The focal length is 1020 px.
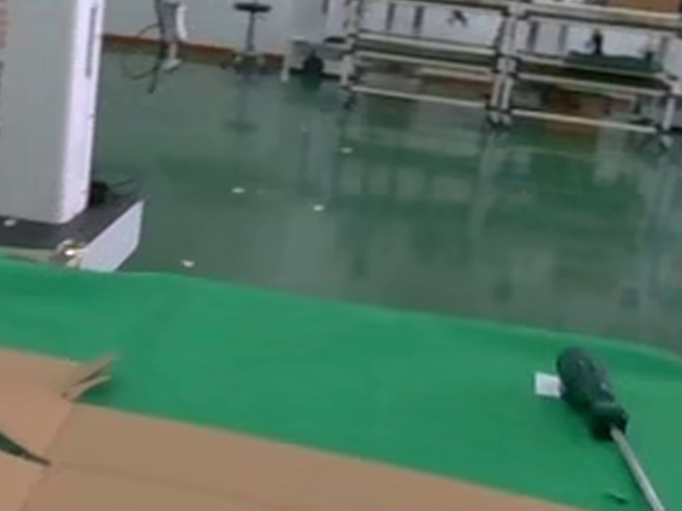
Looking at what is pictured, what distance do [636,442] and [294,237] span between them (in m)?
3.00

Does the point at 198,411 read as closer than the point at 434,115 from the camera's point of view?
Yes

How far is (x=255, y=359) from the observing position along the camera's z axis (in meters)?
0.69

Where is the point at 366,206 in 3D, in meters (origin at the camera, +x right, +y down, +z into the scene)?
(0.094, -0.198, 4.130)

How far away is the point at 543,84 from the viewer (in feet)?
21.05

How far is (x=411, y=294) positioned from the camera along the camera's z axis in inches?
128.44

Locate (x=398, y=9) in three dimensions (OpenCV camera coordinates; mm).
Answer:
(341, -1534, 6413)

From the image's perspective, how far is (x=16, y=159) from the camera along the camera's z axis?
8.129 feet

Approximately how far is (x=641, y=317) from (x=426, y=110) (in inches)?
123.11

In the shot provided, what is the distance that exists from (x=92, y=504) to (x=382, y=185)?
4.10 meters

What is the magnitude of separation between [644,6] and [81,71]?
4694 millimetres

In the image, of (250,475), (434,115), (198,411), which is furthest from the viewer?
(434,115)

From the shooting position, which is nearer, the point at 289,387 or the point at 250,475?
the point at 250,475

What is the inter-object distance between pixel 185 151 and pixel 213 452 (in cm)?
418.2

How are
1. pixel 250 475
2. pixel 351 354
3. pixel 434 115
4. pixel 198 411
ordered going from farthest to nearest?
1. pixel 434 115
2. pixel 351 354
3. pixel 198 411
4. pixel 250 475

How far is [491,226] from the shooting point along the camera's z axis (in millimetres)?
4137

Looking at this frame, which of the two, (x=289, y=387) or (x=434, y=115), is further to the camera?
(x=434, y=115)

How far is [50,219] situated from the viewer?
99.00 inches

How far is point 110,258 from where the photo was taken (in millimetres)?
2622

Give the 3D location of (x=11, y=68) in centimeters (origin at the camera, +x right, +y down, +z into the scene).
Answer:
(-81.1, -46.1, 242.0)

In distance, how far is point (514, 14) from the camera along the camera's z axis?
6279mm

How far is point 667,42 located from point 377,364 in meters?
6.10

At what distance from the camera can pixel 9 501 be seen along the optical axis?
38.4 centimetres
